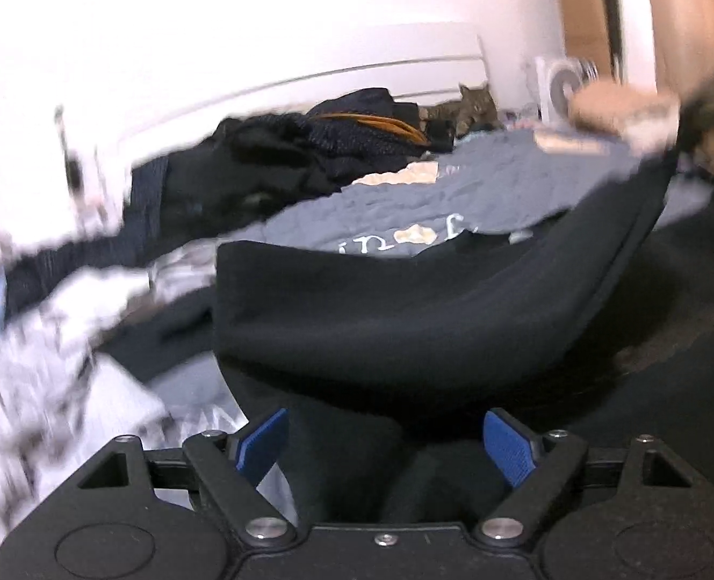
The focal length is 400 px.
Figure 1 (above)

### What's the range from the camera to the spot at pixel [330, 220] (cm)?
around 63.6 cm

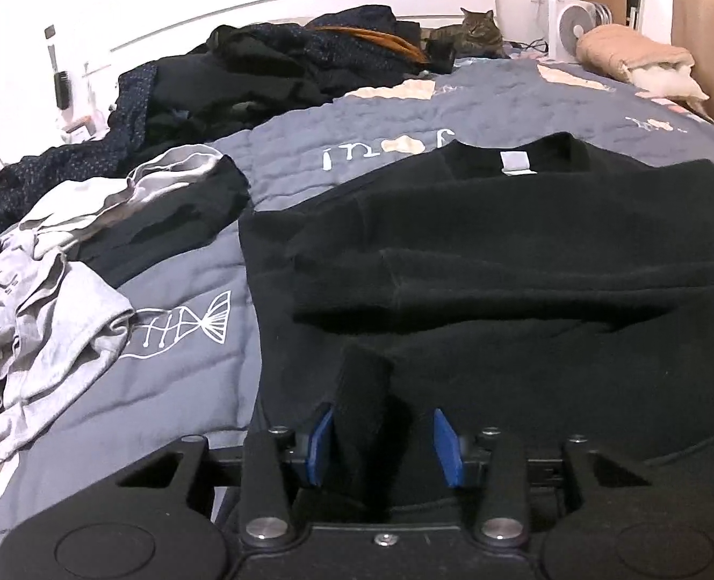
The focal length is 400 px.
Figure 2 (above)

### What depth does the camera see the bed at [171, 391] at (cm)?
around 22.6 cm

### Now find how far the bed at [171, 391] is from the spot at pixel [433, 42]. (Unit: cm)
around 107.7 cm

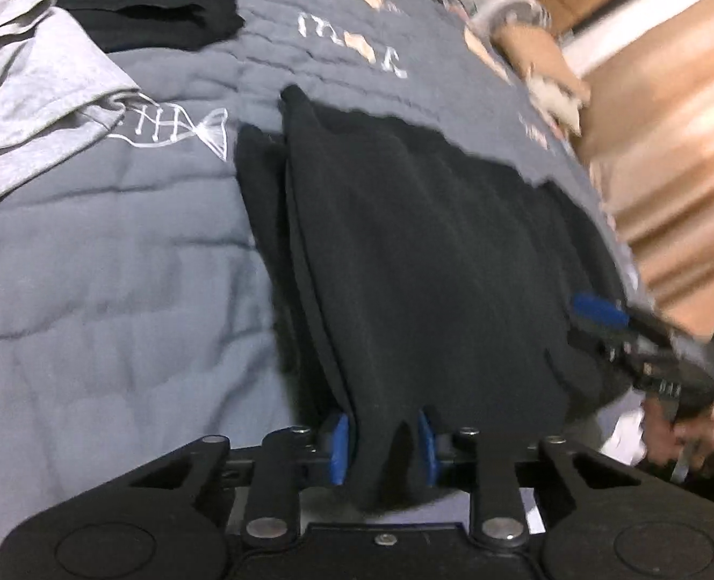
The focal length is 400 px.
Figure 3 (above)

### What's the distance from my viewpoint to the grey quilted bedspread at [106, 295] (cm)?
around 16.4 cm

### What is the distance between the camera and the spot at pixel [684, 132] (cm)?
around 112.8 cm

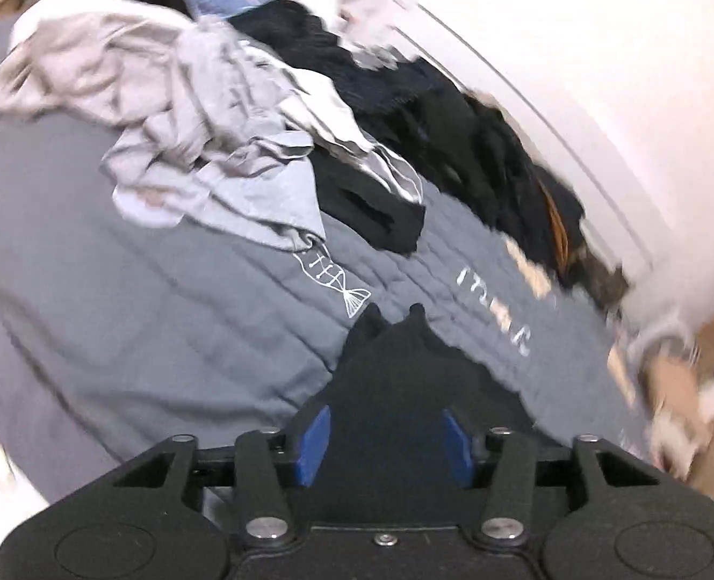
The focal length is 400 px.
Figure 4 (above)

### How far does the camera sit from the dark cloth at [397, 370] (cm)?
around 31.5 cm

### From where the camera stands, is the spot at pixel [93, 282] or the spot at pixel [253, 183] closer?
the spot at pixel [93, 282]

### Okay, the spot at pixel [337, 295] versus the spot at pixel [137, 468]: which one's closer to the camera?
the spot at pixel [137, 468]

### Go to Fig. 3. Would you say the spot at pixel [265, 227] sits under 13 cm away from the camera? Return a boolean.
false

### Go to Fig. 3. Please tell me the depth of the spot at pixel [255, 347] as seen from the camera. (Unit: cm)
around 20.3 cm

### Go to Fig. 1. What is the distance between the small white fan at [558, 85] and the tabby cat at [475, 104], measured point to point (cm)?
around 61.0 cm

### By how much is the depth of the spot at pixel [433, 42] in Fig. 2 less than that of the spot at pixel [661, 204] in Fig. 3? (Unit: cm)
30.6 cm

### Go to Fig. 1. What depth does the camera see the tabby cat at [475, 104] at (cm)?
around 128.1 cm

